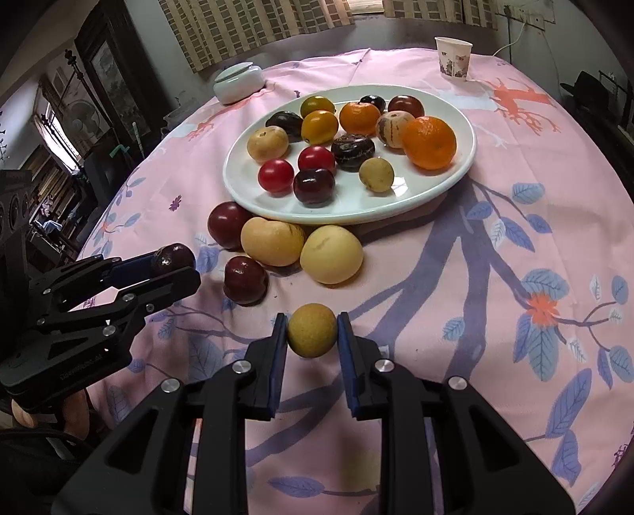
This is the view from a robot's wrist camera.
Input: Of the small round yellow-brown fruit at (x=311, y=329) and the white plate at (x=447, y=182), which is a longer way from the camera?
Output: white plate
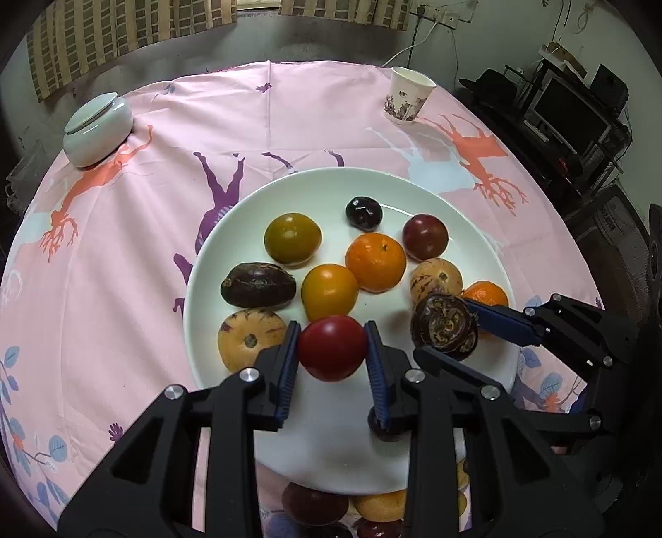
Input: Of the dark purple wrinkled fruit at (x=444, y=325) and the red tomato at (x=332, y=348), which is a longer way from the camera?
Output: dark purple wrinkled fruit
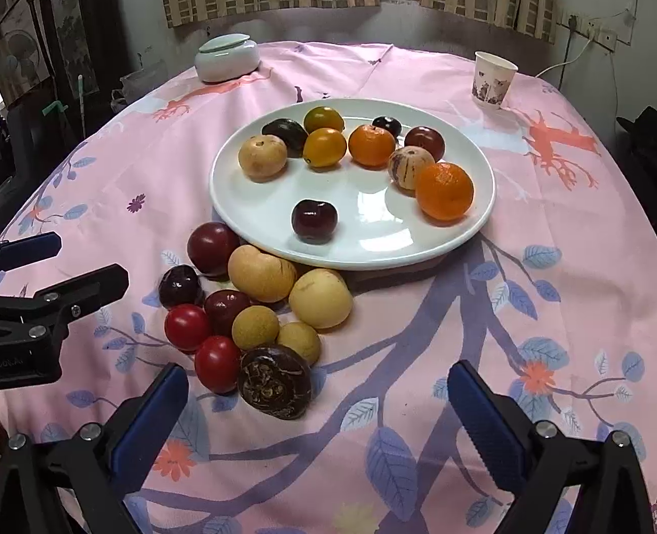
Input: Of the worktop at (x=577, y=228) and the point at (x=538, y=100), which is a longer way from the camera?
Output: point at (x=538, y=100)
